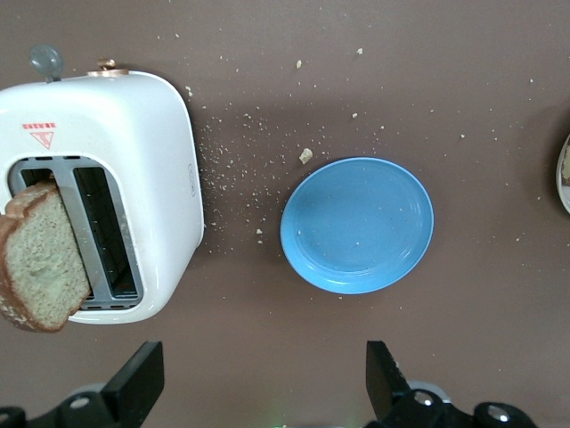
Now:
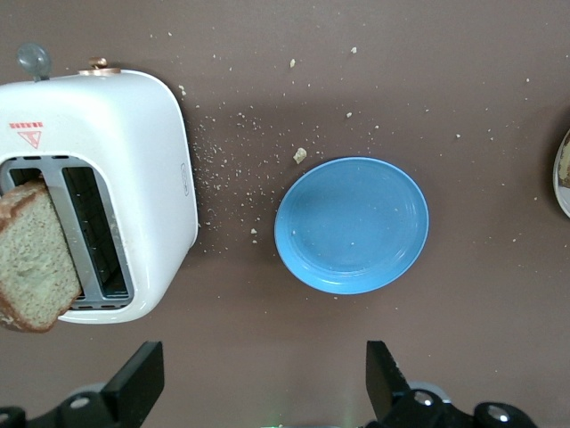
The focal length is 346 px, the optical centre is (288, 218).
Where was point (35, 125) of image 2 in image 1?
[47, 125]
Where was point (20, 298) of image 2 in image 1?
[33, 298]
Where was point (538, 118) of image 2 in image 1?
[541, 118]
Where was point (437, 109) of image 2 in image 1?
[442, 109]
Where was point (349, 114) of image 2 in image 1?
[355, 115]
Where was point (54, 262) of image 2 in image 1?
[65, 262]
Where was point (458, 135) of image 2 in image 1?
[462, 136]
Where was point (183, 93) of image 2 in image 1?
[190, 94]
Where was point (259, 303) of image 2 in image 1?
[264, 303]
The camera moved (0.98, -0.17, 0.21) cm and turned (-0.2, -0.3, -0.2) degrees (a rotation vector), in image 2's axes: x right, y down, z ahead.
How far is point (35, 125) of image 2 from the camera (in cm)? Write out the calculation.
In image 1: (47, 125)
Lens distortion: small
Corrected for the turn = (47, 125) rotated by (0.2, 0.3, 0.2) degrees = (50, 123)
Shift in x = 50 - 35 = 15 px
Pixels from centre = 50 - 288 = -238 px
Depth = (focal length * move right - pixels from centre * move ahead) / shift = (346 * 0.98 - (-238) * 0.21) / 15 = (339.08 - (-49.98)) / 15 = 389.06 / 15 = 25.9 cm
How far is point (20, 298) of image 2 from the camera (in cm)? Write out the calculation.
In image 1: (33, 298)
Lens distortion: small
Corrected for the turn = (33, 298) rotated by (0.2, 0.3, 0.2) degrees = (36, 296)
Shift in x = 36 - 20 = 16 px
Pixels from centre = 36 - 288 = -252 px
Depth = (focal length * move right - pixels from centre * move ahead) / shift = (346 * 0.98 - (-252) * 0.21) / 16 = (339.08 - (-52.92)) / 16 = 392 / 16 = 24.5 cm
